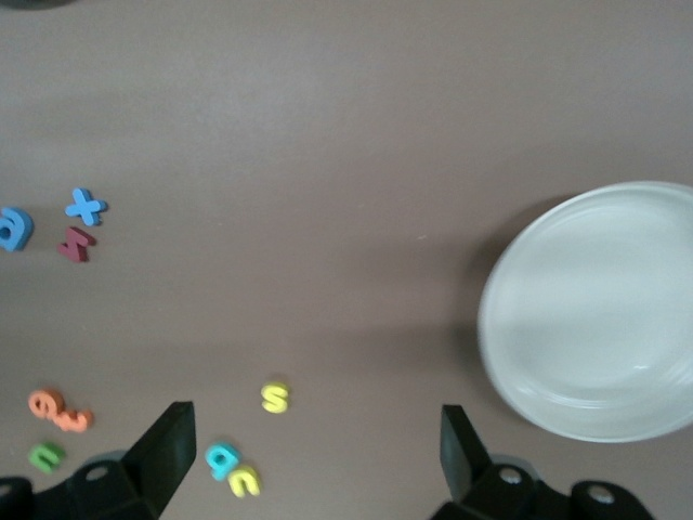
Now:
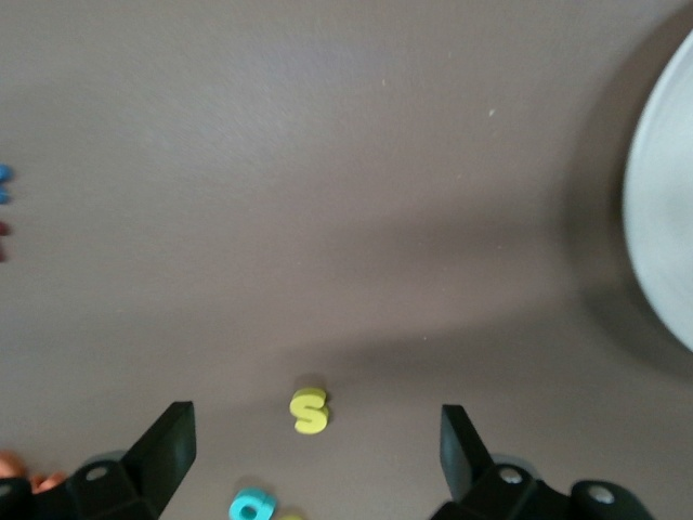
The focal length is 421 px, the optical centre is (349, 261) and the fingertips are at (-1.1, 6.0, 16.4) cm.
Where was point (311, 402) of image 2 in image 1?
[278, 392]
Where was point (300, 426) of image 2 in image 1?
[267, 406]
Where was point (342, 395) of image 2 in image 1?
[301, 389]
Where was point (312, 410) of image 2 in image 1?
[278, 397]
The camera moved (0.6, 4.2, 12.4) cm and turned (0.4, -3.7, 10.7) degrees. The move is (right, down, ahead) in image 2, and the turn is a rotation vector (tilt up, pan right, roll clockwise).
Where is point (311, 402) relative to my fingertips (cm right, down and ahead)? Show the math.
In image 1: (278, 392)
Lens distortion: small
Without the rotation = (278, 392) rotated by (-0.4, 3.7, -10.7) degrees = (331, 403)
Shift in x = 331 - 311 = 20 px
Pixels from centre = 331 - 349 = -18 px
Depth = (focal length * move right - pixels from centre * move ahead) / shift = (421 * 0.6 - (-18) * 12.4) / 20 = (252.6 - (-223.2)) / 20 = 475.8 / 20 = 23.8 cm
Right of the camera = (x - centre x) * depth / focal length = (311 - 349) * 23.8 / 421 = -2.1 cm
Down from the camera = (y - centre y) * depth / focal length = (402 - 261) * 23.8 / 421 = 8.0 cm
Offset = (right, down, depth) - fingertips = (-2.1, 8.0, 23.8) - (-1.1, 6.0, 16.4) = (-1.0, 2.0, 7.4) cm
Between the fingers? no
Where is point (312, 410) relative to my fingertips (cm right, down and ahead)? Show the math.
In image 1: (278, 397)
Lens distortion: small
Without the rotation = (278, 397) rotated by (-0.4, 3.7, -10.7) degrees = (332, 408)
Shift in x = 332 - 312 = 20 px
Pixels from centre = 332 - 349 = -17 px
Depth = (focal length * move right - pixels from centre * move ahead) / shift = (421 * 0.6 - (-17) * 12.4) / 20 = (252.6 - (-210.8)) / 20 = 463.4 / 20 = 23.2 cm
Right of the camera = (x - centre x) * depth / focal length = (312 - 349) * 23.2 / 421 = -2.0 cm
Down from the camera = (y - centre y) * depth / focal length = (410 - 261) * 23.2 / 421 = 8.2 cm
Offset = (right, down, depth) - fingertips = (-2.0, 8.2, 23.2) - (-1.1, 6.0, 16.4) = (-0.9, 2.2, 6.8) cm
Between the fingers? no
